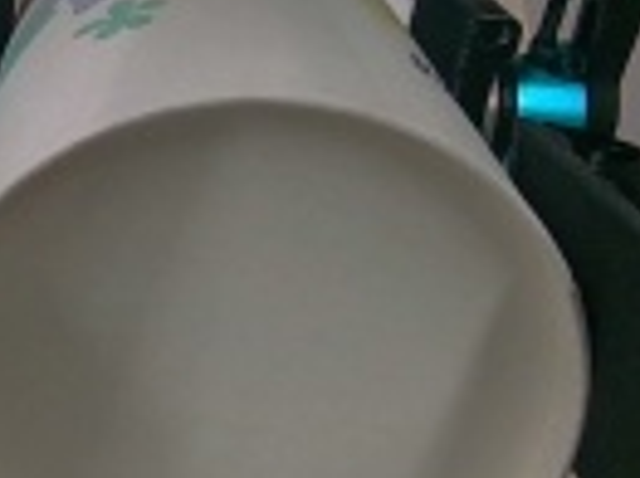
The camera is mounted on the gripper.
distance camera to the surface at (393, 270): 0.078 m
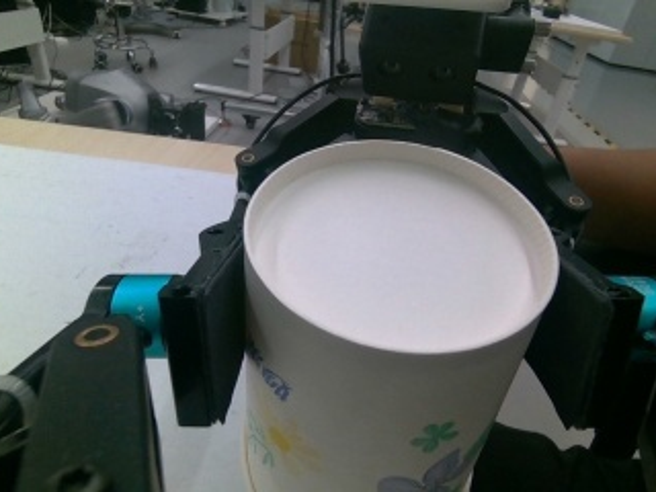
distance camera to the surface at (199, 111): 1.835 m
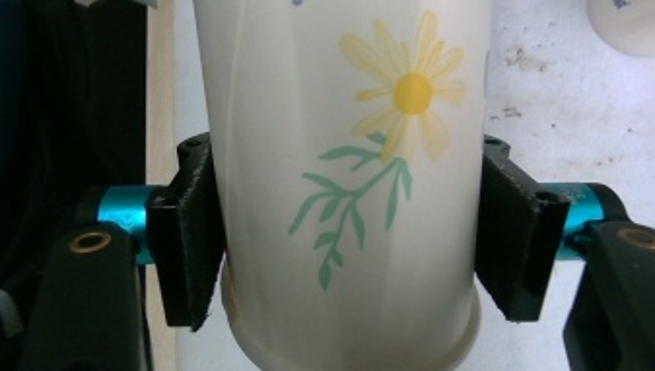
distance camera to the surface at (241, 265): 0.087 m
